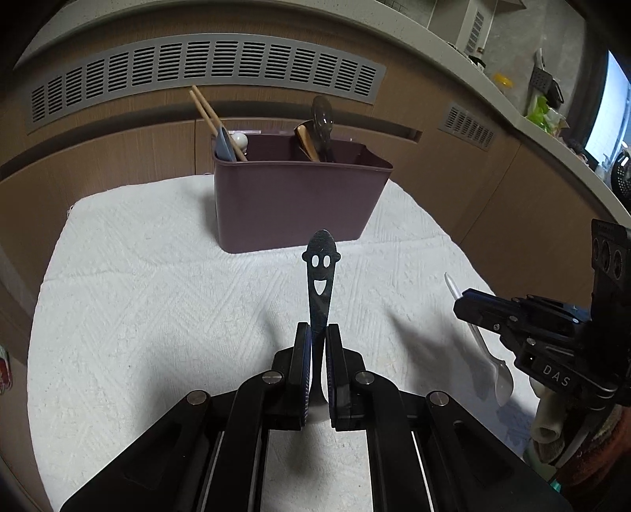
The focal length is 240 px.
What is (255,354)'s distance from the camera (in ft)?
0.593

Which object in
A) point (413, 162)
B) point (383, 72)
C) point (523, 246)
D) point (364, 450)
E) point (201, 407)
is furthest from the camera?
point (523, 246)

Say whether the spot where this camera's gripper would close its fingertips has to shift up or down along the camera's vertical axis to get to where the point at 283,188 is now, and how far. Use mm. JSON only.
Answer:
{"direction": "up", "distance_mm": 104}

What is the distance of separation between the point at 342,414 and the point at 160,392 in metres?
0.150

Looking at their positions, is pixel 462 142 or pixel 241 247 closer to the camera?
pixel 241 247

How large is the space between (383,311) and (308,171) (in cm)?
15.5

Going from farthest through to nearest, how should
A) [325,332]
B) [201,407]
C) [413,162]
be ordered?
[413,162], [325,332], [201,407]

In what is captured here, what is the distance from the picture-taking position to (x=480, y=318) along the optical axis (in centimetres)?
14.5

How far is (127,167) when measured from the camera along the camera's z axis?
0.852 ft

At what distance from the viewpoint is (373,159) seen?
0.267 meters

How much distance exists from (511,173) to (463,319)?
74.9 centimetres

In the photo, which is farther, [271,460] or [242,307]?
[242,307]

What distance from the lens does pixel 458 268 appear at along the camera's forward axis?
1.064 ft

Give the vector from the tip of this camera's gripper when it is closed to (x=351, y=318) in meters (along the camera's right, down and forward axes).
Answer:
(0.034, 0.015, 0.096)

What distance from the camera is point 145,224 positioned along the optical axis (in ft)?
0.788

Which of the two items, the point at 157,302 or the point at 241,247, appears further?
the point at 241,247

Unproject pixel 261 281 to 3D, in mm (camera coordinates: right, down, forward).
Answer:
(-53, 14, 231)

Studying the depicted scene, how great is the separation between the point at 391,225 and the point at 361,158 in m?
0.118

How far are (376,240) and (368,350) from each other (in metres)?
0.161

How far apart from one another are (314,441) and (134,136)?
1.362ft

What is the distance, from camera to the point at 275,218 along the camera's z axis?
0.231m

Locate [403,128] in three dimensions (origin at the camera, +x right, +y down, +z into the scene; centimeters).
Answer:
(18.1, -28.6, 42.1)

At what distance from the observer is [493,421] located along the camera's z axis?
0.168 meters

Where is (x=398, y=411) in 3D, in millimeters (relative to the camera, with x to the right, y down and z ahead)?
(25, 44, 61)

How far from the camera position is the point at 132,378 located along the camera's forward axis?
0.134m

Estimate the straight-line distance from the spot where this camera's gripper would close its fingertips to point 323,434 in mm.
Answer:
91

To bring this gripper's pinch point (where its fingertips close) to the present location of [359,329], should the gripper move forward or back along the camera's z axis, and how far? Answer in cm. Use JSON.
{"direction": "forward", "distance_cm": 8.9}
